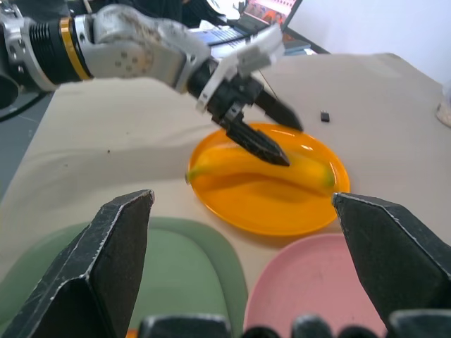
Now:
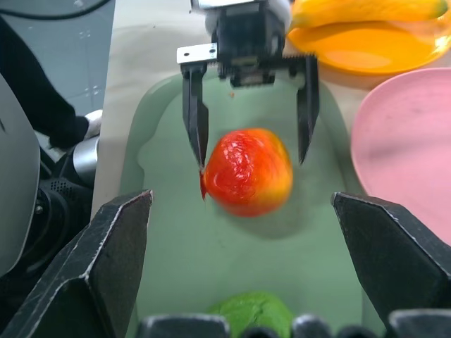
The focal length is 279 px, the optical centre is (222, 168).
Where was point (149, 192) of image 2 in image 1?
on the gripper
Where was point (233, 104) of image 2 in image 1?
hidden
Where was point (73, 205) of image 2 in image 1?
out of view
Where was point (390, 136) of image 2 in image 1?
[293, 312]
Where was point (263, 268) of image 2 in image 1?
out of view
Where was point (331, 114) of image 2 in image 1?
[233, 282]
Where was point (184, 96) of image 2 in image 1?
hidden
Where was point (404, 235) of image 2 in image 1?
on the gripper
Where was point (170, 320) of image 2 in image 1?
on the gripper
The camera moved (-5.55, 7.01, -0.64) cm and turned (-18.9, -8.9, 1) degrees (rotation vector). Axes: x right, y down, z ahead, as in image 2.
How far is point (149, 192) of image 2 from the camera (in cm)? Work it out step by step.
In image 1: it moves with the camera, so can't triangulate
Depth ≈ 9.3 cm
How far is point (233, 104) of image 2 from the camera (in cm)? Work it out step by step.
In image 1: hidden, so can't triangulate
Depth ≈ 28.5 cm
